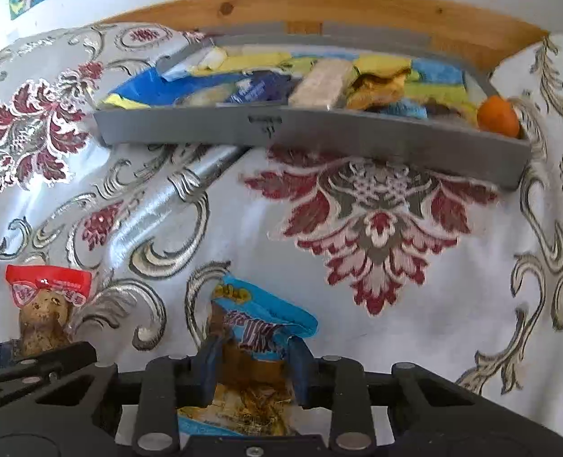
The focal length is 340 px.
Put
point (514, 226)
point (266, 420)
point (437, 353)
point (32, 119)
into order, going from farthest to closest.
point (32, 119) → point (514, 226) → point (437, 353) → point (266, 420)

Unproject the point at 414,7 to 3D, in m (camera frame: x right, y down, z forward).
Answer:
(0.172, -0.284, 0.337)

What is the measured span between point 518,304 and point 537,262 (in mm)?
29

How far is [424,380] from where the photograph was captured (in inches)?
3.07

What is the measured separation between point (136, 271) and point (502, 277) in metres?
0.210

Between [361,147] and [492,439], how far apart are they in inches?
7.68

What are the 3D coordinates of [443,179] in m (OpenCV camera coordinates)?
(0.104, -0.033, 0.198)

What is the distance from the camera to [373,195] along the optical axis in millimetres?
197

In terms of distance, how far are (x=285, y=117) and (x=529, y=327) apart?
0.657 ft

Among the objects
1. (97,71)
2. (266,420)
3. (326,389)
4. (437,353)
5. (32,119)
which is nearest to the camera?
(326,389)

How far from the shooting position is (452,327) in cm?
15.0

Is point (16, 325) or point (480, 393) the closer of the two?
point (480, 393)

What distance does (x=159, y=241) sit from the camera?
20.0 cm

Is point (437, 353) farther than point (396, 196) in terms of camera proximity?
No

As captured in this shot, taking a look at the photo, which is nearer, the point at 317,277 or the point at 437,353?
the point at 437,353

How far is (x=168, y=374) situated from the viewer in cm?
7.9

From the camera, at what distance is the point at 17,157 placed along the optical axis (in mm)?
258

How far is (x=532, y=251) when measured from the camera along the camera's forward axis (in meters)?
0.155

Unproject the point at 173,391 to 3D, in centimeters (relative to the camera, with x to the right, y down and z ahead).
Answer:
(-2.6, 3.9, 7.1)

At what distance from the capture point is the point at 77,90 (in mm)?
302

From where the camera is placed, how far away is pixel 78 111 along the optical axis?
0.958 ft

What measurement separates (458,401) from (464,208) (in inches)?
5.67

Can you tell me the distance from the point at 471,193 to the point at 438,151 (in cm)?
3.4
